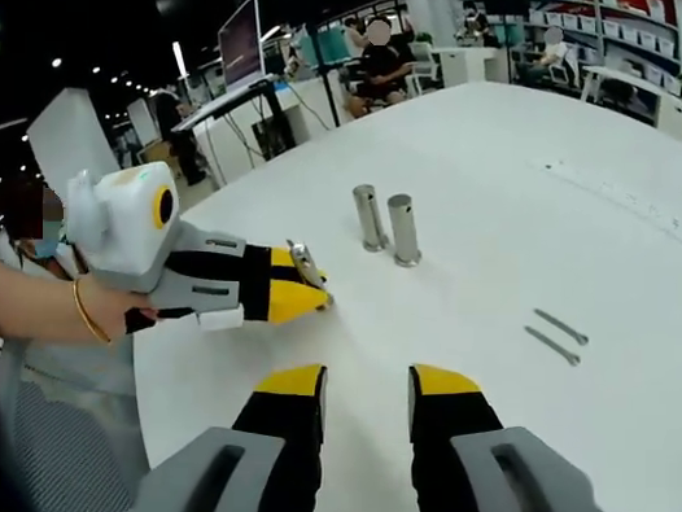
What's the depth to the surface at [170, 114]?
2500 mm, roughly.
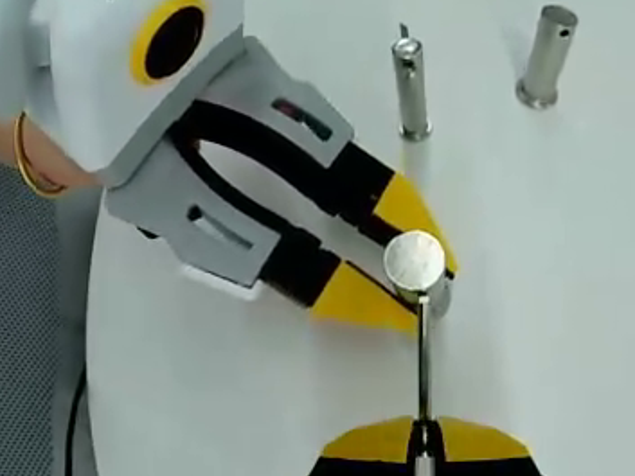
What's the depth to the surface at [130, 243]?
237 mm, roughly.
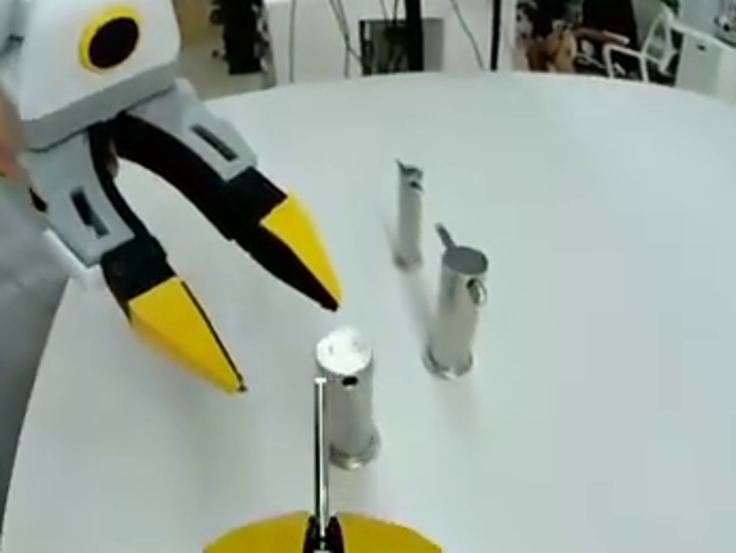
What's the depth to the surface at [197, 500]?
161 mm, roughly.
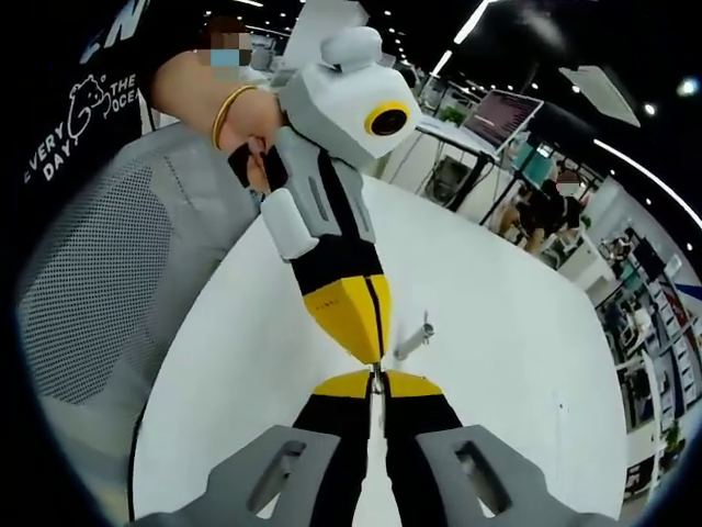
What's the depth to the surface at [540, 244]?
1786 mm, roughly.
